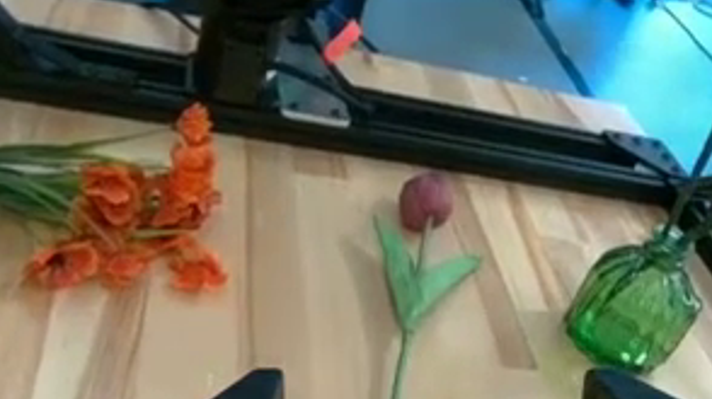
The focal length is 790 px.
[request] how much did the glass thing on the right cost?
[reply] Can't tell from a photo.
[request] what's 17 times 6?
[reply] 17 times 6 is 102.
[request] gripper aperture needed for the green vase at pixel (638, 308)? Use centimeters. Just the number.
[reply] 7.6
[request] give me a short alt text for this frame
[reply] Orange flowers, a dark reddish tulip and a green glass vase on a wooden table.
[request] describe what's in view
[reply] A light wood tabletop holds a bunch of orange flowers on the left, a single purplish-red tulip in the middle and a green glass vase on the right, with a black metal frame running behind them.
